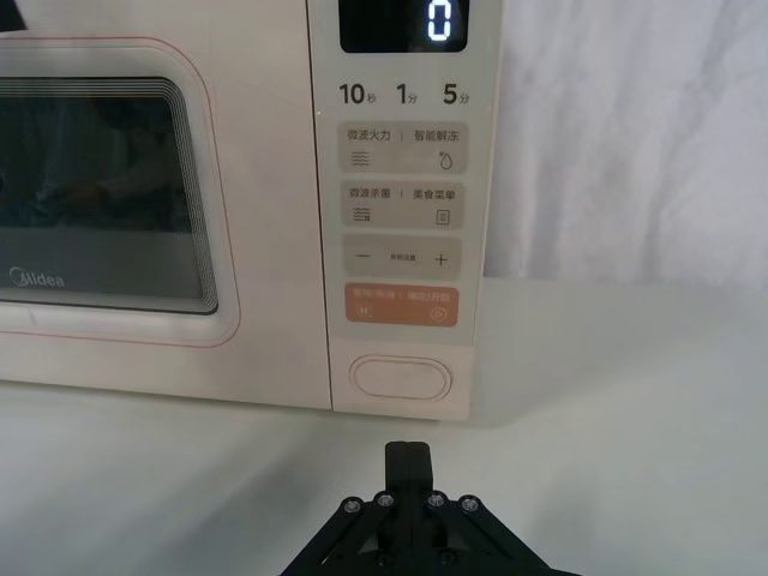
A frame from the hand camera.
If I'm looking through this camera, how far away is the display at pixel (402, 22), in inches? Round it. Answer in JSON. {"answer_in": 7}
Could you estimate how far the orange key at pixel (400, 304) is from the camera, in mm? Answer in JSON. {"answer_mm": 243}
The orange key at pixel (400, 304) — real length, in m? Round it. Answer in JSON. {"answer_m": 0.06}
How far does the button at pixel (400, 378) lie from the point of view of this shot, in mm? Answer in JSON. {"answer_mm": 264}
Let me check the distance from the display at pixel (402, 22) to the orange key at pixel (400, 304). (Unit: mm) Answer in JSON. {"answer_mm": 127}
